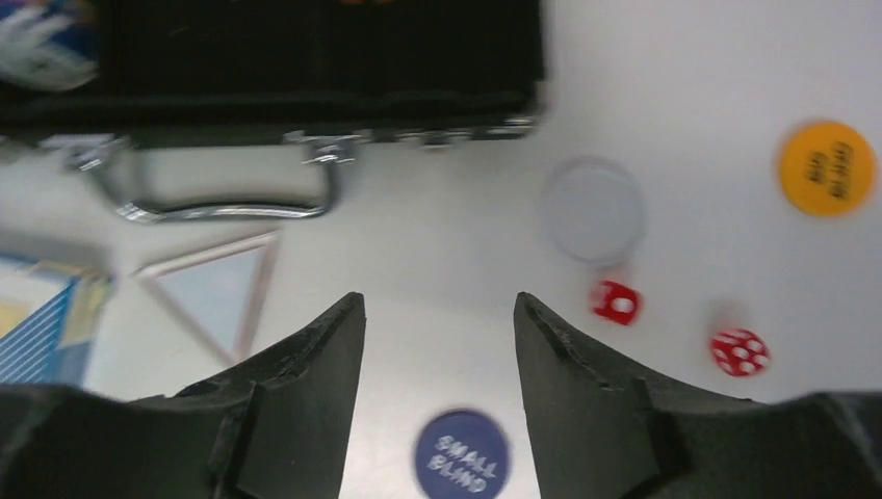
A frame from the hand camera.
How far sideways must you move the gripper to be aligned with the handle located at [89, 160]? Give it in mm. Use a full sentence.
Centering the tool tip on the handle located at [89, 160] calls for a sideways translation of 151mm left.
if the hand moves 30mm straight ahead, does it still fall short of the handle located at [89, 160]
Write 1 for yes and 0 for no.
1
